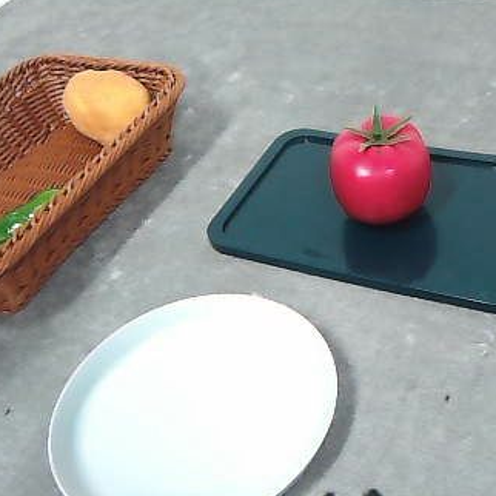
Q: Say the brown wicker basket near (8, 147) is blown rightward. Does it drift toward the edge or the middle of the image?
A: the middle
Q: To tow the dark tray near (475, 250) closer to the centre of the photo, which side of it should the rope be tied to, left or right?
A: left
